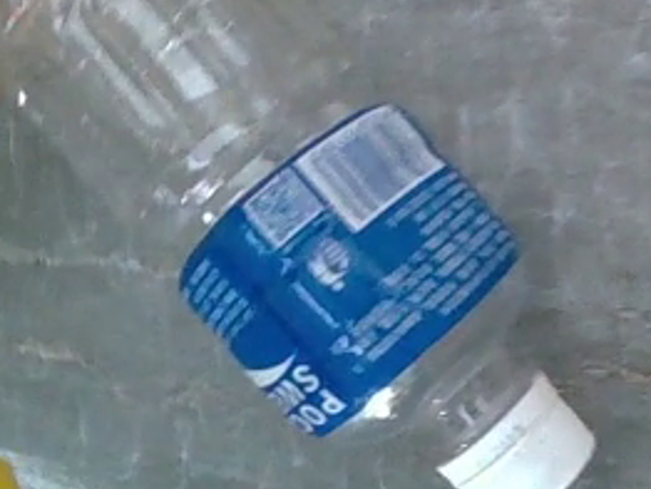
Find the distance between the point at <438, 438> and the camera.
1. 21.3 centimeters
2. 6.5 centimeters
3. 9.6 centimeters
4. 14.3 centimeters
1.
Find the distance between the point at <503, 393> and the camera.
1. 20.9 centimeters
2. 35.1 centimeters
1.
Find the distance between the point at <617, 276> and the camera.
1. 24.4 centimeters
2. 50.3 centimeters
1.
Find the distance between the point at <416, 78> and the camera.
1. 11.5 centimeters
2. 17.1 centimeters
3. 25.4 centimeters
3.
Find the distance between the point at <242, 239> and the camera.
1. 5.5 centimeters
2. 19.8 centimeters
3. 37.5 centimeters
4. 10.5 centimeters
2.
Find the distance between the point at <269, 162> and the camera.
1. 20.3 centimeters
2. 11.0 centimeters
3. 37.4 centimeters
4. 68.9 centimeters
1.
